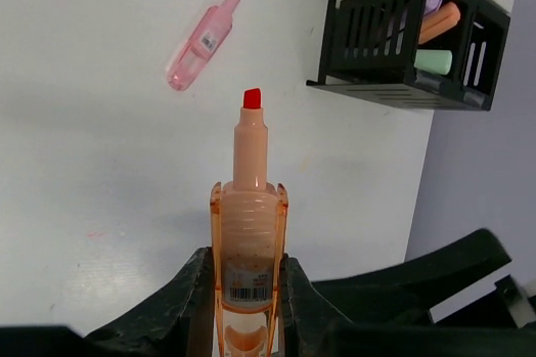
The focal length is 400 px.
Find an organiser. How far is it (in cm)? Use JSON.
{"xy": [372, 49], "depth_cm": 39.9}
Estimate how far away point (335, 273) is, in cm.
57.5
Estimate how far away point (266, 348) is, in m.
0.162
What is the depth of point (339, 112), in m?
0.503
